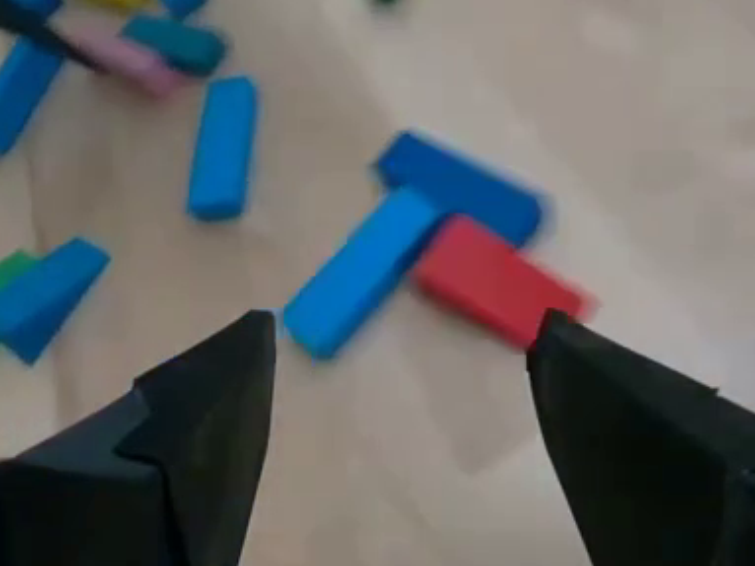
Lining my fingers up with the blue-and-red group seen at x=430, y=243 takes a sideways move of 0.9 in right.
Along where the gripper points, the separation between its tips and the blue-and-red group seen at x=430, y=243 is 5.6 in.
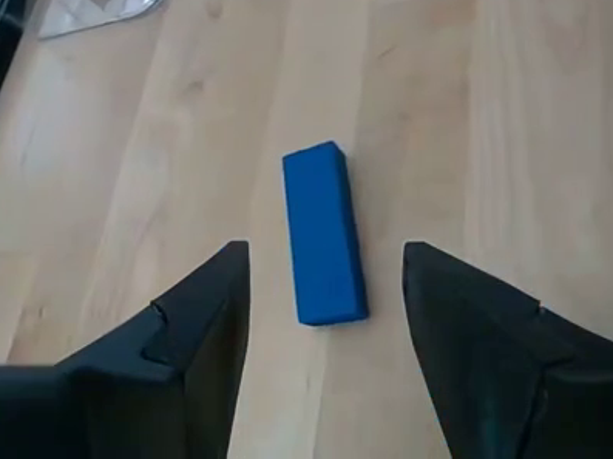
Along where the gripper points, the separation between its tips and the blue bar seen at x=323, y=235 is 3.2 in.
